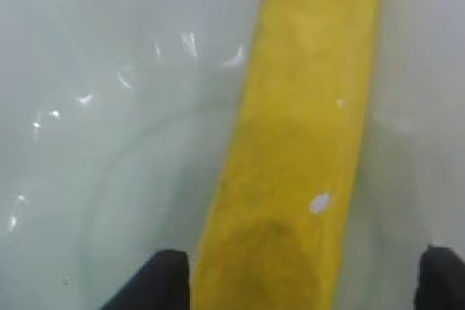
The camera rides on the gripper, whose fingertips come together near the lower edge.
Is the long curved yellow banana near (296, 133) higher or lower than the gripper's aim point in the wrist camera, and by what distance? Go 0.3 inches up.
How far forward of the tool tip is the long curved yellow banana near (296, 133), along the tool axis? About 2.3 inches along the axis.
